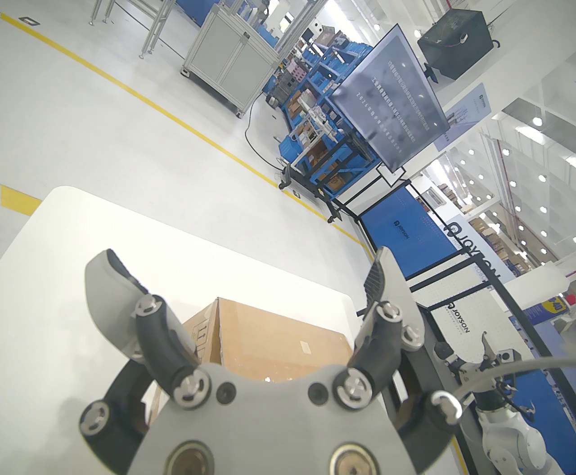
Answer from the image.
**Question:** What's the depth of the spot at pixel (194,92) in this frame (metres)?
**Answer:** Approximately 2.434 m.

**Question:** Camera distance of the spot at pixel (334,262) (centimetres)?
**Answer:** About 249.1 cm.

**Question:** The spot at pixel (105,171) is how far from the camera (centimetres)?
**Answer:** I'd say 115.7 cm.

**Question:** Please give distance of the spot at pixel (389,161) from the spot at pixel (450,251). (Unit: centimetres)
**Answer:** Roughly 146.5 cm.

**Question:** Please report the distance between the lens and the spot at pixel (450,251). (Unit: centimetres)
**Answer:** The spot at pixel (450,251) sits about 274.0 cm away.

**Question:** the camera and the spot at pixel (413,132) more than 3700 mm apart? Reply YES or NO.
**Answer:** NO.

